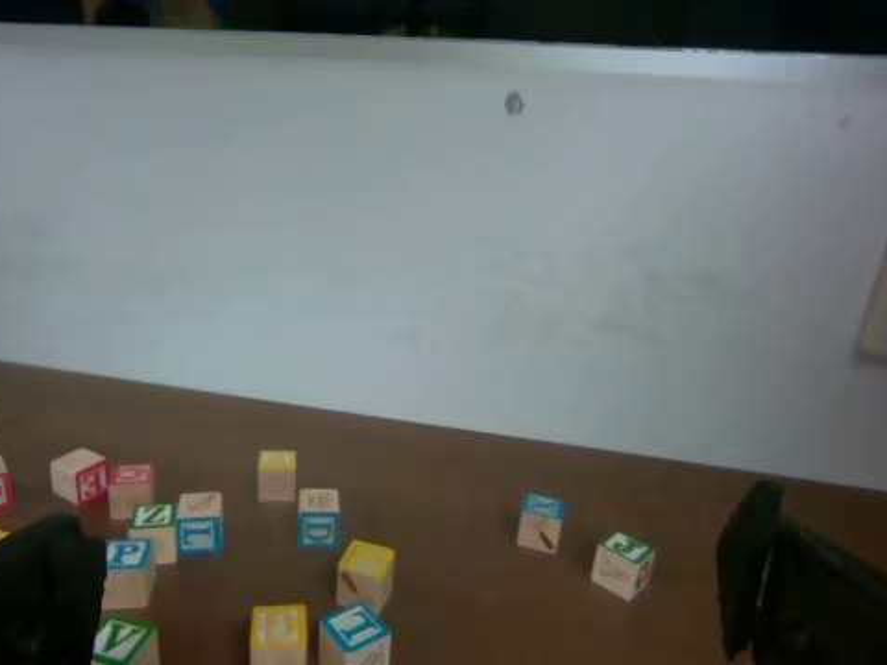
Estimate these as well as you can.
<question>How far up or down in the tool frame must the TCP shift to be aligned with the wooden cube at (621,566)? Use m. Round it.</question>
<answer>Down: 0.25m</answer>
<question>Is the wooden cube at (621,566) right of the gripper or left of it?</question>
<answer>Right</answer>
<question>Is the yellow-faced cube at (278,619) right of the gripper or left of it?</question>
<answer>Left</answer>
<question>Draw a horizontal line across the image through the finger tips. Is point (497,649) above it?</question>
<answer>No</answer>
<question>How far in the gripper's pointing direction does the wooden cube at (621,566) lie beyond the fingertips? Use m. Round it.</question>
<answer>About 0.24m</answer>
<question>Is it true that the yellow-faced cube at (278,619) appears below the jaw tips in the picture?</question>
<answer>Yes</answer>
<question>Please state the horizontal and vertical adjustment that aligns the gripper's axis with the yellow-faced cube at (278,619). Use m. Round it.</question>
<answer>Left: 0.06m and down: 0.22m</answer>
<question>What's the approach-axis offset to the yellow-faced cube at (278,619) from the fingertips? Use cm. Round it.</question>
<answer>About 17cm</answer>
